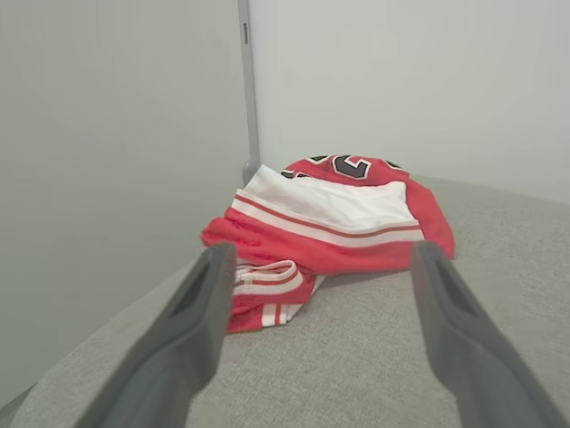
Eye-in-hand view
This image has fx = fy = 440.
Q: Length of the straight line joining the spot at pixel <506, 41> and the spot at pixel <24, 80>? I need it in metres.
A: Approximately 0.672 m.
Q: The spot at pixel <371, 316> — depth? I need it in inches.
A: Roughly 12.6 in from the viewpoint.
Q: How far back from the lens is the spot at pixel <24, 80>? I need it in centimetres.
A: The depth is 60.3 cm.
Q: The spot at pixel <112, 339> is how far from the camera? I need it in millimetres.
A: That's 359 mm.
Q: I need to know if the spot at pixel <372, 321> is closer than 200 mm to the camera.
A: no
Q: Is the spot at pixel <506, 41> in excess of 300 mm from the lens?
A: yes
